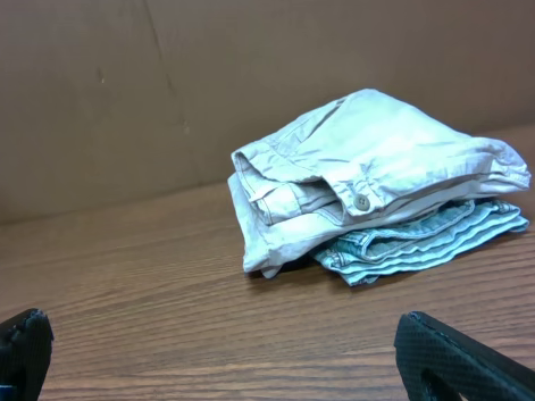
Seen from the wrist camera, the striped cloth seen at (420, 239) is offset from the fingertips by 0.189 m to the right.
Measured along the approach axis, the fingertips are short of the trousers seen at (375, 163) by 0.272 m.
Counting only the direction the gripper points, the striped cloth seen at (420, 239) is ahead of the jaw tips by 0.232 m.
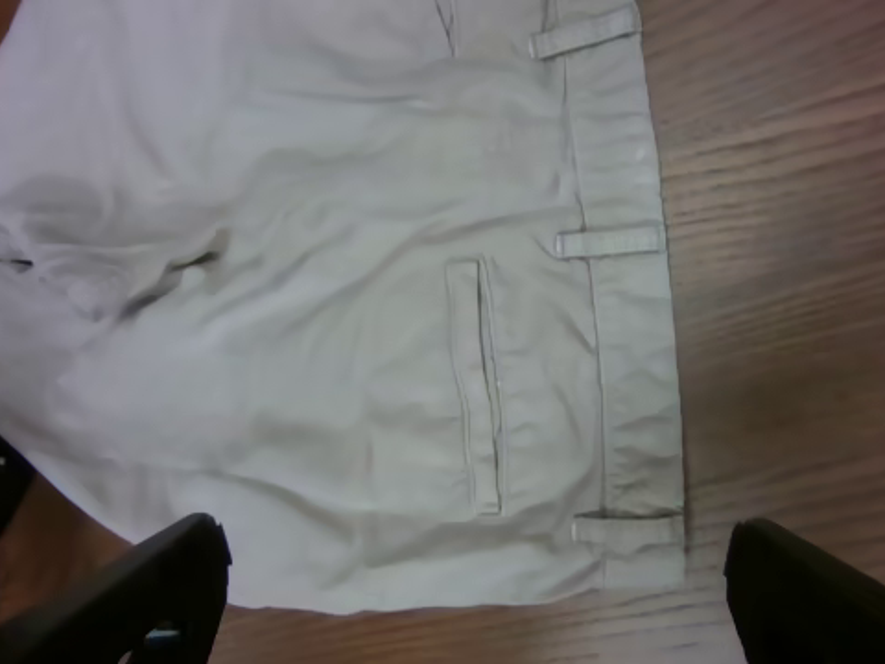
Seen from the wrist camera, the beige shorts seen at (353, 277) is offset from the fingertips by 0.076 m to the left.
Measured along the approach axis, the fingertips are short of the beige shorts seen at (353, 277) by 0.268 m.
